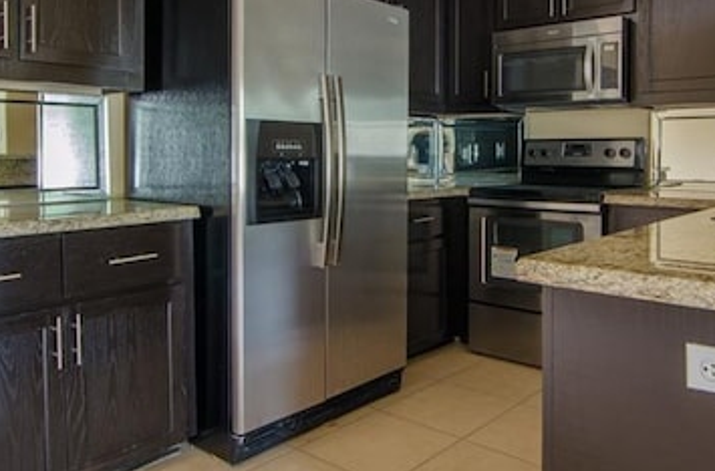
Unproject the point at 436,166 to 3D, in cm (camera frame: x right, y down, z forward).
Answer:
(50, -44, 383)

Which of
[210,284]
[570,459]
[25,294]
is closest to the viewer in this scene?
[570,459]

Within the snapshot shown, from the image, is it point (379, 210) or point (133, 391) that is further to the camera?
point (379, 210)

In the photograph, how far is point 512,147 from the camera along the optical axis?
3703 mm

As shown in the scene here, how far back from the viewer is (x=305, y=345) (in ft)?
8.09

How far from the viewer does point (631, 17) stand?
2839mm

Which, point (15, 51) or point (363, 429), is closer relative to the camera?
point (15, 51)

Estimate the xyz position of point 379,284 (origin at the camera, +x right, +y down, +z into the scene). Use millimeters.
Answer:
(107, 202, 2733)

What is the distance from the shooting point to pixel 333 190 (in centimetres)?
243

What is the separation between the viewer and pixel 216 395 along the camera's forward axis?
93.2 inches

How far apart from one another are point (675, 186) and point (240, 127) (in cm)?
211

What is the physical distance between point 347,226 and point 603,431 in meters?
1.60

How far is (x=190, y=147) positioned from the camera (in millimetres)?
2343

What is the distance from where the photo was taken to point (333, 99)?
94.4 inches

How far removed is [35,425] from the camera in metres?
2.02

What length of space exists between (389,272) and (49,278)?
130 cm

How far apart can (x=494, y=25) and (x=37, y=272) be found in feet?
8.33

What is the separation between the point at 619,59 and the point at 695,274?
229cm

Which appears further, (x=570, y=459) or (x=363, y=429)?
(x=363, y=429)

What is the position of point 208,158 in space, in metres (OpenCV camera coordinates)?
(-0.51, -0.28, 2.27)

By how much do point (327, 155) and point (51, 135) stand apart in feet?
3.47

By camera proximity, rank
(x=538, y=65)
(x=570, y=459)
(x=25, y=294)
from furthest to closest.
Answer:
(x=538, y=65) → (x=25, y=294) → (x=570, y=459)

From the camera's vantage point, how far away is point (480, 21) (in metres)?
3.44
